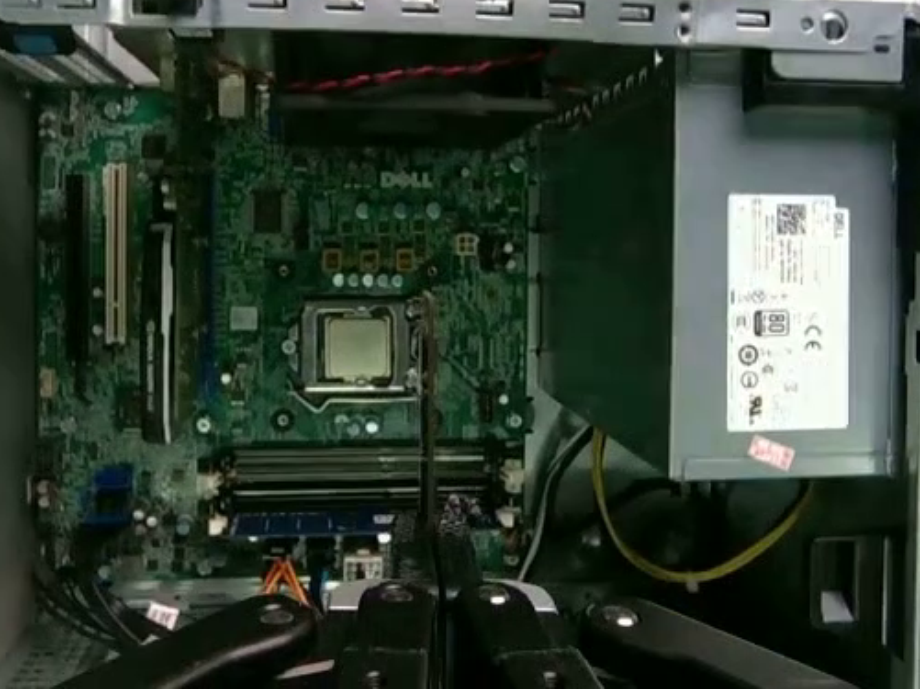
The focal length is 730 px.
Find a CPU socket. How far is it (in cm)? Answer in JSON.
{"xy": [357, 344], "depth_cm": 36.5}
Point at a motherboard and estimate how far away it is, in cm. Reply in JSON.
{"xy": [254, 298], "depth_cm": 36.6}
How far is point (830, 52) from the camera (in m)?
0.226
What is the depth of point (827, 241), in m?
0.240
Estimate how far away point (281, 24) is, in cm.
20.9
